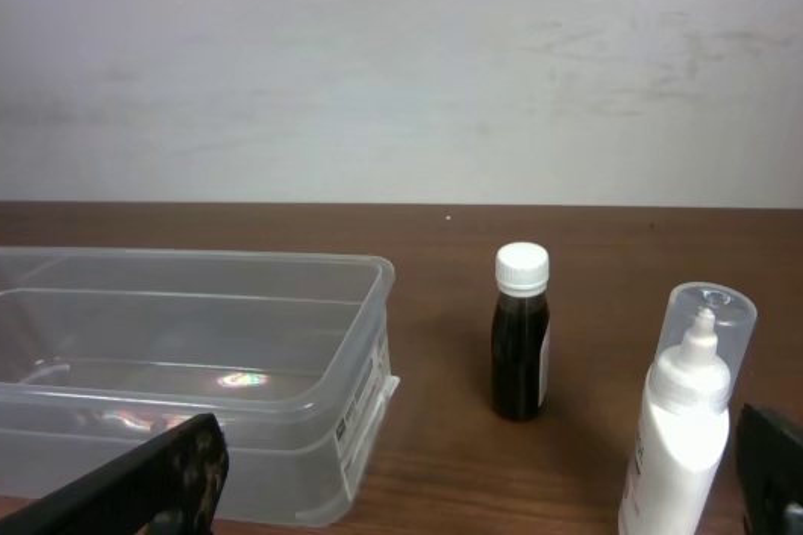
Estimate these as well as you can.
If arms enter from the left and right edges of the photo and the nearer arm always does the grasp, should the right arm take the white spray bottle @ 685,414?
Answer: yes
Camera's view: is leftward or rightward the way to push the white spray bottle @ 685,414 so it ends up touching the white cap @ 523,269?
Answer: leftward
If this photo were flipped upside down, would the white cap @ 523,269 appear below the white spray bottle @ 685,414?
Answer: yes
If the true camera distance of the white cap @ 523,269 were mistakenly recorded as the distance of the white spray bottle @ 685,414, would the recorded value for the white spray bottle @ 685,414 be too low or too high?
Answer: too high
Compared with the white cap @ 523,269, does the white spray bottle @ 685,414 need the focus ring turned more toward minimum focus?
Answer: yes
